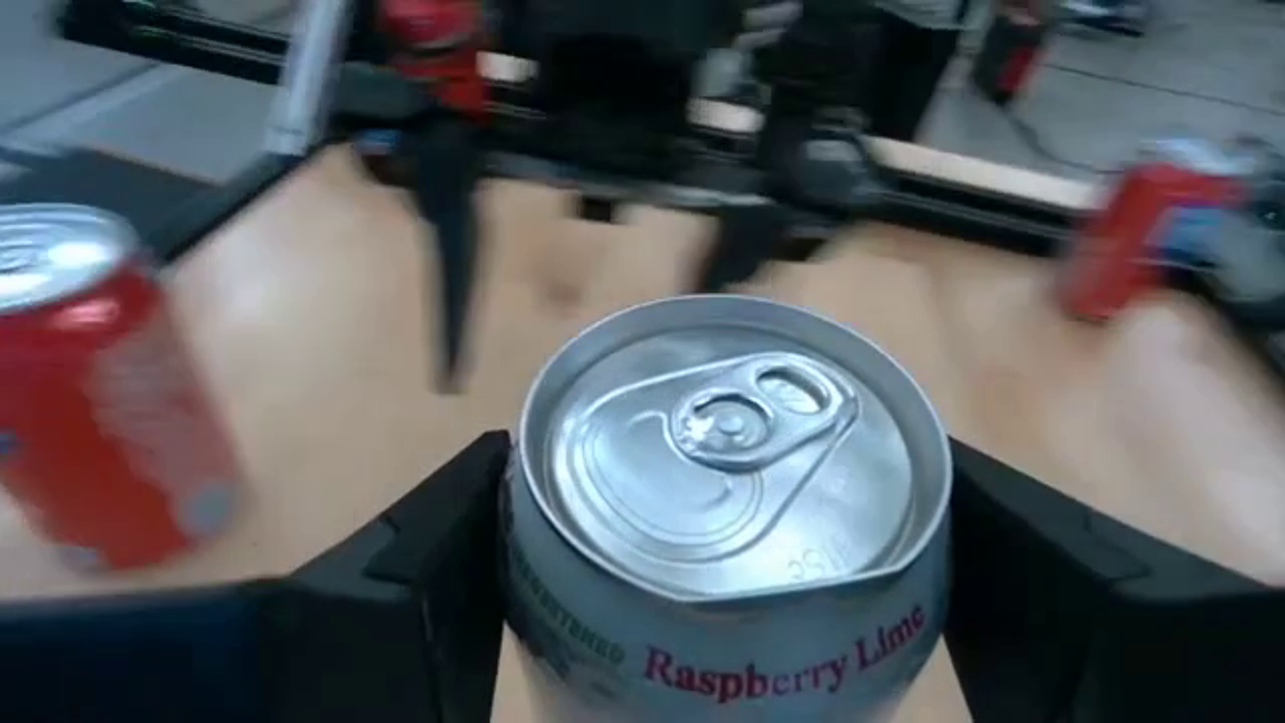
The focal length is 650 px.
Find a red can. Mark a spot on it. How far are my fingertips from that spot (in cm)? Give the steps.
Where the fingertips would meet: pixel (700, 472), depth ≈ 10.9 cm
Red can: pixel (1175, 189), depth ≈ 40.2 cm
Forward = object depth - fingertip depth = 40.2 - 10.9 = 29.3 cm
Right of the fingertips ≈ 32.8 cm
Down from the fingertips ≈ -12.7 cm
Total distance = sqrt(forward^2 + right^2 + down^2) = sqrt(29.3^2 + 32.8^2 + (-12.7)^2) = 45.8 cm
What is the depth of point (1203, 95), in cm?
383.1
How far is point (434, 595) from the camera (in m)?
0.07
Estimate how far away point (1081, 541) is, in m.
0.07
